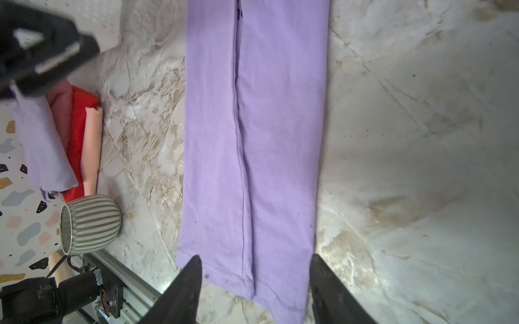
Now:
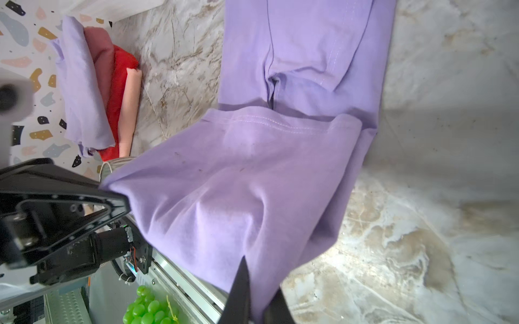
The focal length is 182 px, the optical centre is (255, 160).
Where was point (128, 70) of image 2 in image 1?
[87, 109]
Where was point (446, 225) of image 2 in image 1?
[362, 224]
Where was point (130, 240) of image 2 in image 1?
[99, 283]
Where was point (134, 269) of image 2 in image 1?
[106, 314]
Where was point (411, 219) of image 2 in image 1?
[336, 223]
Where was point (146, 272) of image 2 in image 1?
[118, 316]
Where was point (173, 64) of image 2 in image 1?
[130, 100]
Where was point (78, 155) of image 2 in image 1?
[42, 200]
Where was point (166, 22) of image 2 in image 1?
[121, 61]
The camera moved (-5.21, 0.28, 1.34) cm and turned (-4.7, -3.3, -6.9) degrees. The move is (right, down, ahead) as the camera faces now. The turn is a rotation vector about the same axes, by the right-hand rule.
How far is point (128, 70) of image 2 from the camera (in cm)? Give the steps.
Same point in image 1: (87, 109)
Lens distortion: small, but non-square pixels can throw off triangulation
Depth ≈ 38.6 cm
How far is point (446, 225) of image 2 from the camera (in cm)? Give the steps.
Same point in image 1: (362, 224)
Lens distortion: small
With the camera's turn undone = (362, 224) rotated by (4.7, 3.3, 6.9) degrees = (366, 223)
Shift in x = 366 - 446 = -80 px
Pixels from centre = 366 - 255 = 111 px
Depth = (focal length × move right - pixels from centre × move ahead) / shift = (182 × (-5.21) - 111 × 1.34) / (-80) = (-948.22 - 148.74) / (-80) = -1096.96 / (-80) = 13.7 cm
